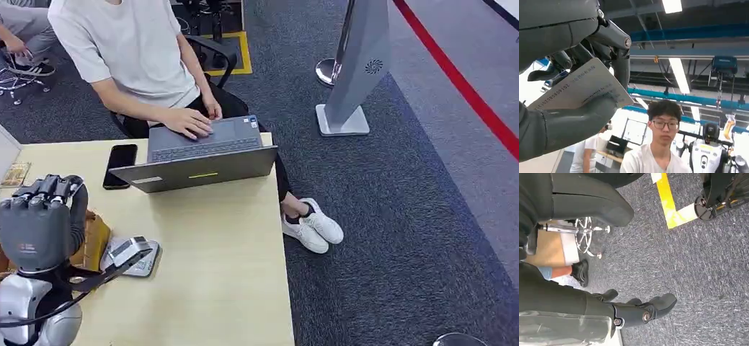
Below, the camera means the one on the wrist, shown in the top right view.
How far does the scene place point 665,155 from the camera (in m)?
0.822

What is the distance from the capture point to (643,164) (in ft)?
2.529

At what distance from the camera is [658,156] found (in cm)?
81.3

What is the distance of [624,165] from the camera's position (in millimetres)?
757

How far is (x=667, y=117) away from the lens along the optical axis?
784 millimetres

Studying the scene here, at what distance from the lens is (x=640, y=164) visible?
764 millimetres

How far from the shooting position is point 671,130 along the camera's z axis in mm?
788

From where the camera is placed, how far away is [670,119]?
2.572 feet
